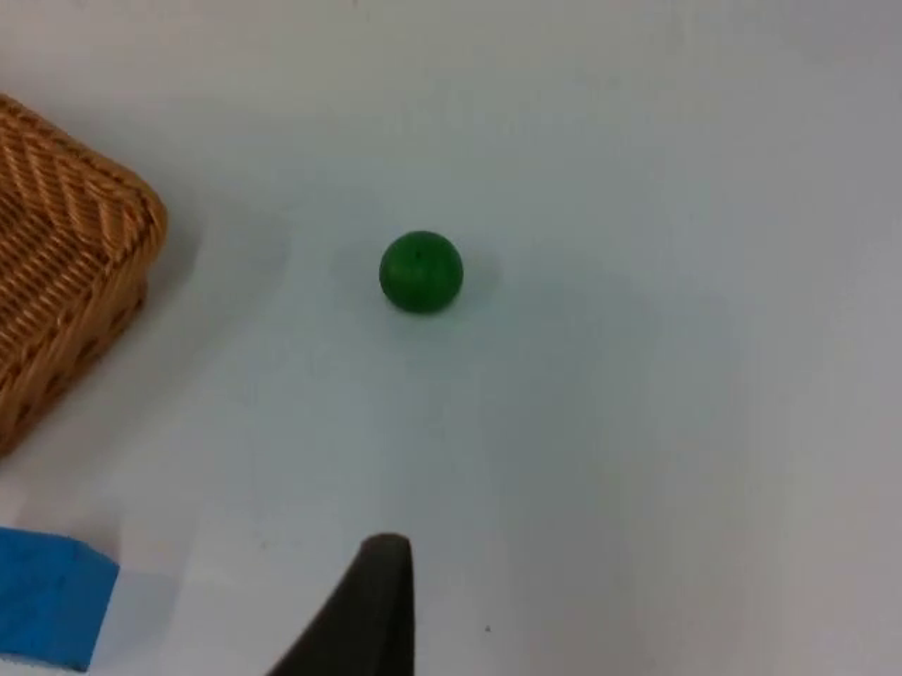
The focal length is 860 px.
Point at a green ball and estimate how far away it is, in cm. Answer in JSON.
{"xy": [420, 271], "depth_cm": 44.0}
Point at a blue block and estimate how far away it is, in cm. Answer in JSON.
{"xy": [58, 583], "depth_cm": 35.5}
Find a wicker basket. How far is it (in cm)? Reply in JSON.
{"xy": [82, 224], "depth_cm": 47.1}
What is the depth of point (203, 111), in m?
0.54
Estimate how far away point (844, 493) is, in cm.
41.4
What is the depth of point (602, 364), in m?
0.45
